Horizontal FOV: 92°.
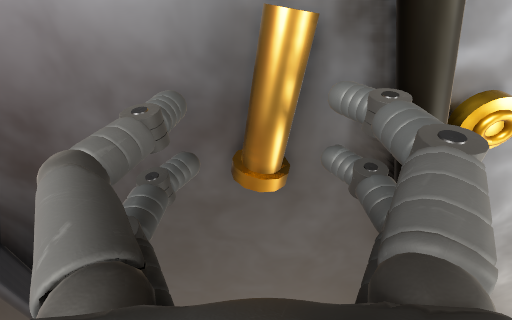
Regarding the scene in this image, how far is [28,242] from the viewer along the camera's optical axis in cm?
25.6

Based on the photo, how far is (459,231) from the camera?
47 mm

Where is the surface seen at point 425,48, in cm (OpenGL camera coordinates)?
(8.2, 5.4, -12.1)

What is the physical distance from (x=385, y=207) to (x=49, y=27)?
195 mm

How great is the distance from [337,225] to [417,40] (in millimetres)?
170

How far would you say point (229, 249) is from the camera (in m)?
0.264

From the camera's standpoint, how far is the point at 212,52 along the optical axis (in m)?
0.146

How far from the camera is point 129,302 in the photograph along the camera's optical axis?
0.141 feet

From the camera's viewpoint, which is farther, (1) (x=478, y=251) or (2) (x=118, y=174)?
(2) (x=118, y=174)

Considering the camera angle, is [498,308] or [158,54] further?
[498,308]

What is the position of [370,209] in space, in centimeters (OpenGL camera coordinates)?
(5.0, -2.2, -11.0)

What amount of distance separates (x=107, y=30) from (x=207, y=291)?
0.300 meters

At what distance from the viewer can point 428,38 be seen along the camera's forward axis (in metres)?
0.118

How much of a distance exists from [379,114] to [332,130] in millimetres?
82

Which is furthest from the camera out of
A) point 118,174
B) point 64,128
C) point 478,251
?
point 64,128

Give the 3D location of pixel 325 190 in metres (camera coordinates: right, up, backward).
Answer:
(0.059, -0.026, -0.213)

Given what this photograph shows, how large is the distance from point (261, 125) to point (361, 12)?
0.265 feet

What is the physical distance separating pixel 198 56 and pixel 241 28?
0.030 metres

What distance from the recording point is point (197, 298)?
0.330 m

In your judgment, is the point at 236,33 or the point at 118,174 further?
the point at 236,33

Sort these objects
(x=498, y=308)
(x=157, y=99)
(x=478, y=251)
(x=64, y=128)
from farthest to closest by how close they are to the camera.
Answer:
1. (x=498, y=308)
2. (x=64, y=128)
3. (x=157, y=99)
4. (x=478, y=251)

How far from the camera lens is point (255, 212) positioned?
0.229 m

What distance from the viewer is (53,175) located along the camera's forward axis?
67 mm
